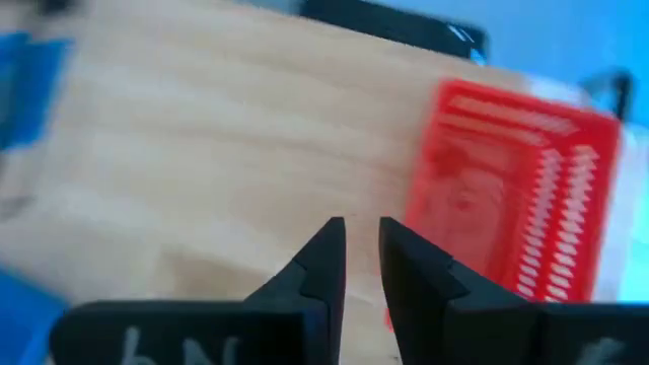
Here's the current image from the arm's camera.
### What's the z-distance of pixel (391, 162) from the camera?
16.1 in

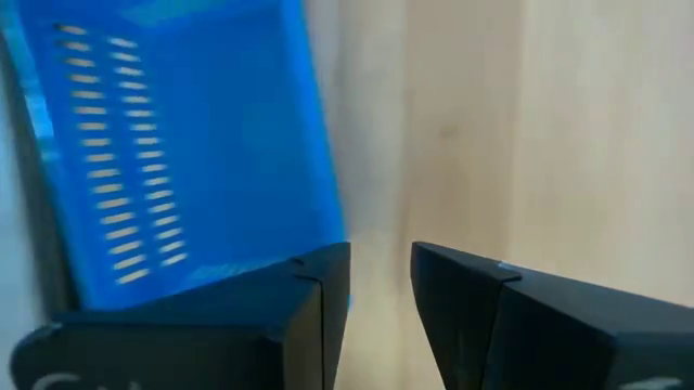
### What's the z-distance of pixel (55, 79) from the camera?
5.8 in

